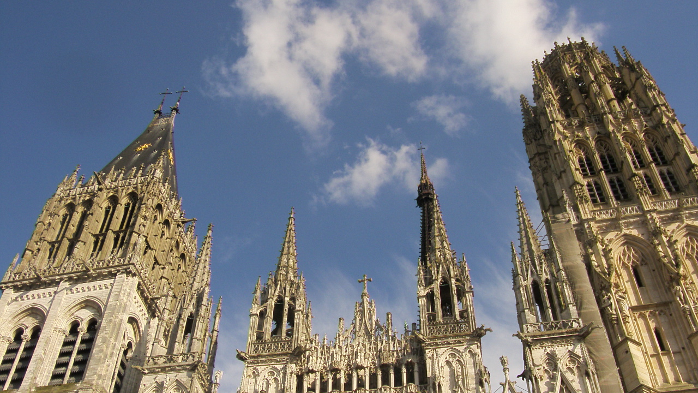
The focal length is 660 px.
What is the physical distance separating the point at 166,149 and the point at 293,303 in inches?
954

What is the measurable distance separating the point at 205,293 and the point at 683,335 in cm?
2350

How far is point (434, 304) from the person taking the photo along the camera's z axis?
31.4m

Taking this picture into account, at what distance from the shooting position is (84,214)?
44.8 meters

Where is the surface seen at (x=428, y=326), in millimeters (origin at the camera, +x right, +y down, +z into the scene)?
(3632, 5888, 29781)

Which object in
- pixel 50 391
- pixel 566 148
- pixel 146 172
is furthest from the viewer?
pixel 146 172

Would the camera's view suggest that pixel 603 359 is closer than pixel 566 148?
Yes

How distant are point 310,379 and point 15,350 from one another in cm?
1836

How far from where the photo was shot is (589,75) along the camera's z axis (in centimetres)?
4606

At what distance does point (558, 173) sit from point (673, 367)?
14.1 m

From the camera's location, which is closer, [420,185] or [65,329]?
[65,329]

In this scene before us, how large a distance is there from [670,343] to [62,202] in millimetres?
38353

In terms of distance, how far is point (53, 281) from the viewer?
128ft

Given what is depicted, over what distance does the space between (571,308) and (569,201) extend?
374 inches

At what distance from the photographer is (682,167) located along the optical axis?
119ft

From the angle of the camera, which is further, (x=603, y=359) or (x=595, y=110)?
(x=595, y=110)

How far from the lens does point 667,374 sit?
28.2 meters

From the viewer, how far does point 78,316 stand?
37.2 metres

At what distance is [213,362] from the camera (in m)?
33.3

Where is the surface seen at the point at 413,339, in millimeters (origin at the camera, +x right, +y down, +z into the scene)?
(2931, 6549, 29969)

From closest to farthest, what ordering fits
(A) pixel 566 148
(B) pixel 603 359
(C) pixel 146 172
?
(B) pixel 603 359 < (A) pixel 566 148 < (C) pixel 146 172

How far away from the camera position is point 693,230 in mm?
33219

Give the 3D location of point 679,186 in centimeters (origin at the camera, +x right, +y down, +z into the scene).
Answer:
(1816, -52, 3603)
